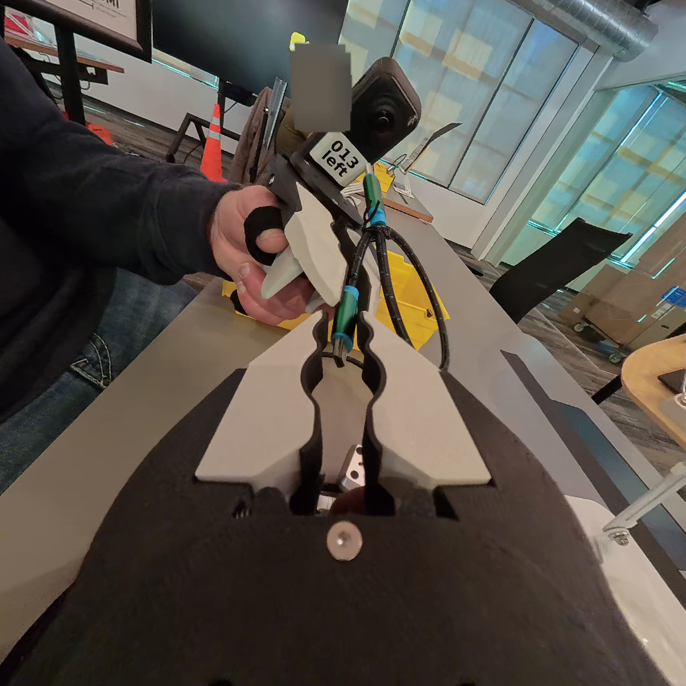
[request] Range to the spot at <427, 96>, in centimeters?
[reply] 399.0 centimeters
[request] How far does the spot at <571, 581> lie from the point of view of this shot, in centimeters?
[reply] 4.9 centimeters
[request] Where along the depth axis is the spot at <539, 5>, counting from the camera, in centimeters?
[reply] 332.2 centimeters
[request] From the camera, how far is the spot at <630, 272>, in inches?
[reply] 121.1 inches
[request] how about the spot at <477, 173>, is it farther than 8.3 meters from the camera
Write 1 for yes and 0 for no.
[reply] 0
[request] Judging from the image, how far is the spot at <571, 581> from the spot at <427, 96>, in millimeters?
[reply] 5363 millimeters
